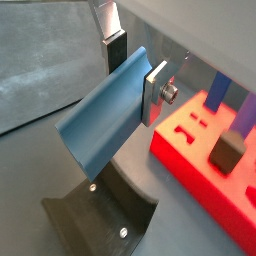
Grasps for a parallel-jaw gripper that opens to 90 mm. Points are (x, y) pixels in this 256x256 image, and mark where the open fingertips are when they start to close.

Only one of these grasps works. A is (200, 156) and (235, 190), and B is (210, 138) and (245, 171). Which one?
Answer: B

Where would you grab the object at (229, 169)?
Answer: [[209, 141], [242, 169]]

